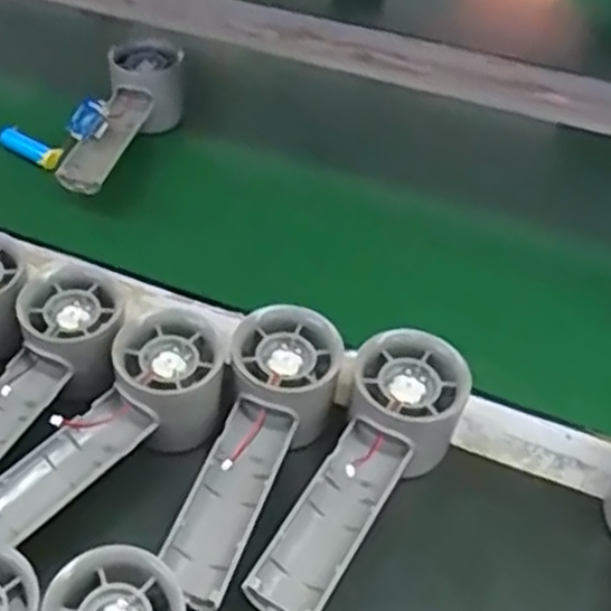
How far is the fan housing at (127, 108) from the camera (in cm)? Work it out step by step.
Endpoints: (169, 41), (84, 194)
Physical span ≈ 13.2 cm
Span in the image = sqrt((169 - 84)^2 + (194 - 41)^2) = 175 px
Focal length ≈ 840 px
Distance = focal length * physical span / span in the image = 840 * 13.2 / 175 = 63.4 cm
